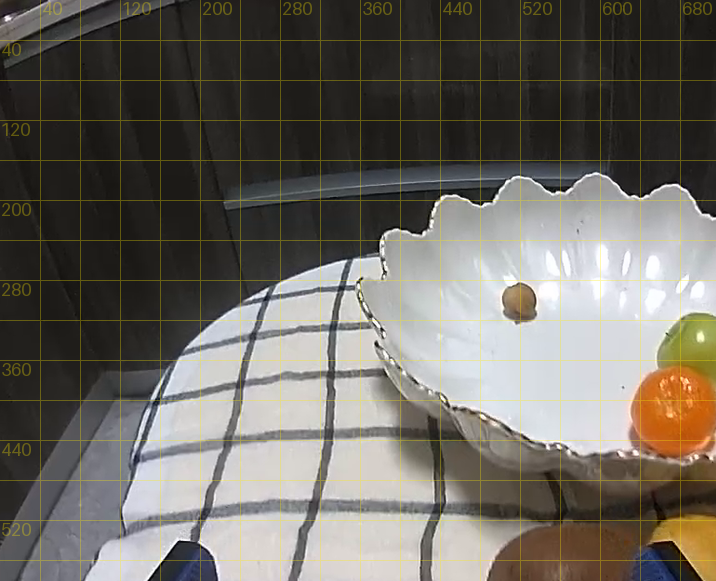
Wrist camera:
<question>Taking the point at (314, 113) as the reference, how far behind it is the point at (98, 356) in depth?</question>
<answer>30.8 centimeters</answer>
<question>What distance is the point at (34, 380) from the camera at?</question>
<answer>92.0 centimeters</answer>
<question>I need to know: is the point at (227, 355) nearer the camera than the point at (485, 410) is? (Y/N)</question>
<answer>N</answer>
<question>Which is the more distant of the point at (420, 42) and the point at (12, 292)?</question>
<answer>The point at (12, 292)</answer>
